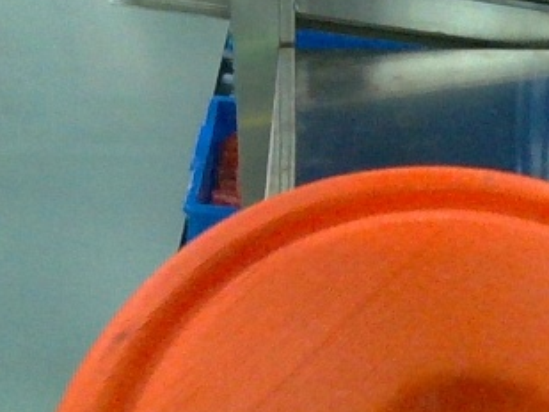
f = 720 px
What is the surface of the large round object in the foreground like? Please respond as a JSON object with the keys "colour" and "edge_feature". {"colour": "orange", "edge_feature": "raised curved rim"}
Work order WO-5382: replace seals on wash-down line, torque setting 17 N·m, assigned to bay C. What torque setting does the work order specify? The work order specifies a torque setting of 17 N·m.
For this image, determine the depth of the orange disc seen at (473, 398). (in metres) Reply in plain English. The depth of the orange disc seen at (473, 398) is 0.08 m.
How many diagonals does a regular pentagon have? Five diagonals
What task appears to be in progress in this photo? The task cannot be determined from this view alone.
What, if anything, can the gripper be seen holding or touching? Cannot be determined; no gripper is visible
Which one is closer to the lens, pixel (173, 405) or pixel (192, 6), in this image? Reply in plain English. Between pixel (173, 405) and pixel (192, 6), the lens is nearest to pixel (173, 405).
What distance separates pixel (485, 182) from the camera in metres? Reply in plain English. The camera is separated from pixel (485, 182) by 0.10 m.
